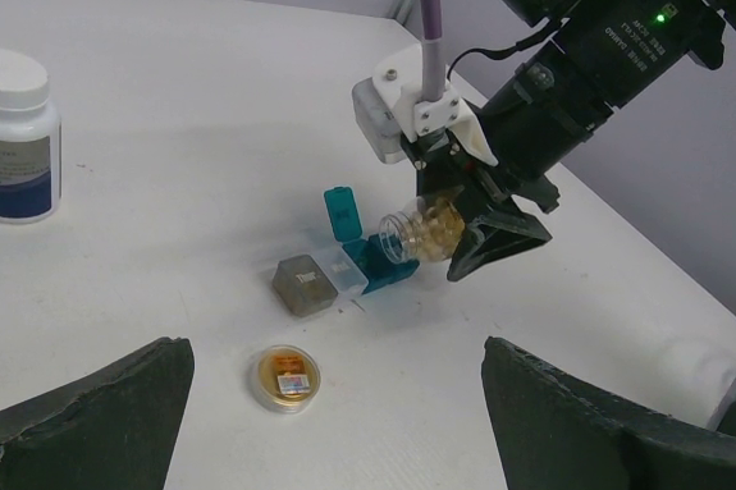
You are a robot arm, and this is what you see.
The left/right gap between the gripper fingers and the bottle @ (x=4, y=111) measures 16.8 cm to the left.
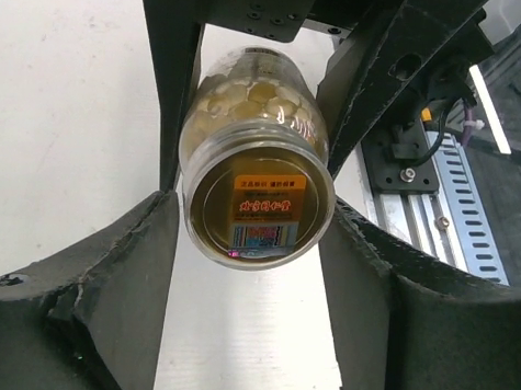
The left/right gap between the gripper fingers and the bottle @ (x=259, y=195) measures 0.4 cm to the right.
